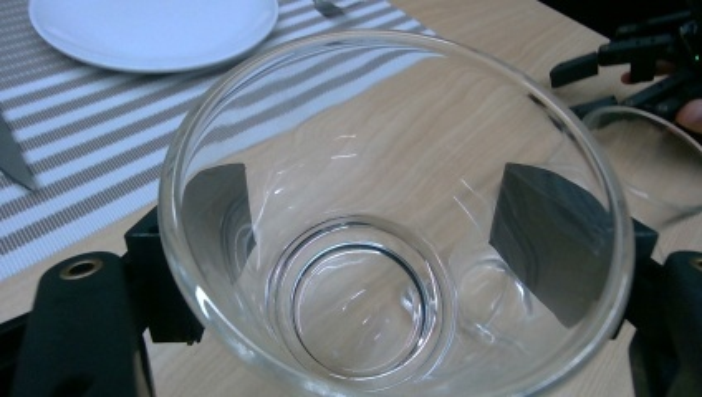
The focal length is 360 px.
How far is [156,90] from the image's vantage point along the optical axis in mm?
281

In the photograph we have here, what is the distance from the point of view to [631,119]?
0.997ft

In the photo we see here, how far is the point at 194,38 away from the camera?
0.316 m

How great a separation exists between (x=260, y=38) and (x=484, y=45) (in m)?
0.246

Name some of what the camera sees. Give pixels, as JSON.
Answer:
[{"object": "glass", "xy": [398, 108]}]

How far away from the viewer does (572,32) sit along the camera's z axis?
1.475 ft

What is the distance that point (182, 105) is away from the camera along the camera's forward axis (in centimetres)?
27.5

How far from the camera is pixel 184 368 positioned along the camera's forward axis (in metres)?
0.173

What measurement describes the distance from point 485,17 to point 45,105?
1.492ft

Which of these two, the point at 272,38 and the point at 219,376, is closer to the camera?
the point at 219,376

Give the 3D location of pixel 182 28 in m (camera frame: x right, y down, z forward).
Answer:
(-0.151, -0.154, 0.323)

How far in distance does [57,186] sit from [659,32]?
18.56 inches

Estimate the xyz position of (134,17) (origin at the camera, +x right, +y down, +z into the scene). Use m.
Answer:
(-0.196, -0.165, 0.325)

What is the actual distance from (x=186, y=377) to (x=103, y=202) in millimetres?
121

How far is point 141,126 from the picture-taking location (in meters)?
0.257

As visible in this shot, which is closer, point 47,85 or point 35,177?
point 35,177

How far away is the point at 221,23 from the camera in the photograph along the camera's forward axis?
1.101 ft

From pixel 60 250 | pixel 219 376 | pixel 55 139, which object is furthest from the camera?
pixel 55 139
